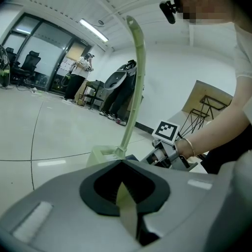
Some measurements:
What's the distance to the black trousers near <121, 93> from the camera position? Report lengths in m. Roughly is fine.
1.3
How far from the black trousers near <121, 93> is the point at <155, 66>? Report lengths in m. Roughly is fine.
1.3
Please report the distance between the lens and the point at <94, 114>. Report lengths in m. Roughly is fine.
1.1
More than 0.7 meters between the camera and the point at <155, 66>?
yes
Compare the point at <164, 82> with the point at <136, 148>: which one is closer to the camera?
point at <136, 148>
